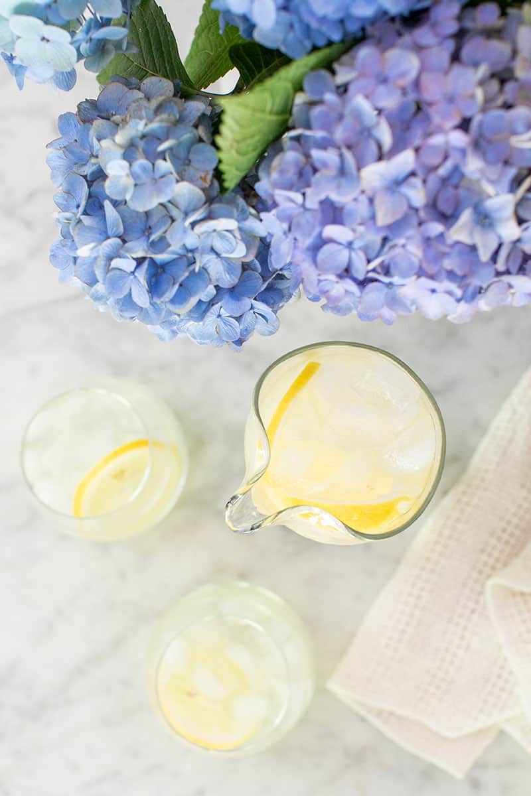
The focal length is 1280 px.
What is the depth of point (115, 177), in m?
0.562
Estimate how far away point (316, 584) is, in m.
0.951
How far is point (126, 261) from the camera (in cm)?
57.0
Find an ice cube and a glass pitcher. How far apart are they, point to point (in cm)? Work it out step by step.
Ice cube: at (413, 446), depth: about 74.2 cm
Glass pitcher: at (338, 446), depth: about 74.3 cm
Difference in the image plane: about 4.3 cm
Depth difference = 74.3 - 74.2 = 0.1 cm
Total distance = sqrt(difference in the image plane^2 + depth difference^2) = sqrt(4.3^2 + 0.1^2) = 4.3 cm
